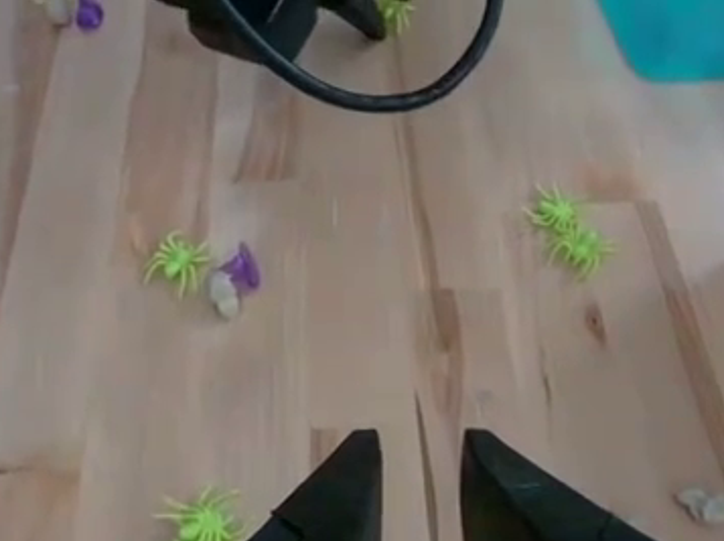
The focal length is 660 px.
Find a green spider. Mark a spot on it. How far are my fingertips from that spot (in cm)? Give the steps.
Where the fingertips would meet: at (434, 468), depth ≈ 10.9 cm
Green spider: at (179, 258), depth ≈ 29.5 cm
Ahead = object depth - fingertip depth = 29.5 - 10.9 = 18.6 cm
Right of the fingertips ≈ -9.6 cm
Down from the fingertips ≈ -6.2 cm
Straight-line distance = sqrt(ahead^2 + right^2 + down^2) = sqrt(18.6^2 + (-9.6)^2 + (-6.2)^2) = 21.8 cm
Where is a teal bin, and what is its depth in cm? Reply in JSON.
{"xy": [692, 37], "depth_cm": 34.1}
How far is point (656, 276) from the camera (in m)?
0.30
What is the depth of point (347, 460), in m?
0.09
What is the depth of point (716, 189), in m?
0.33
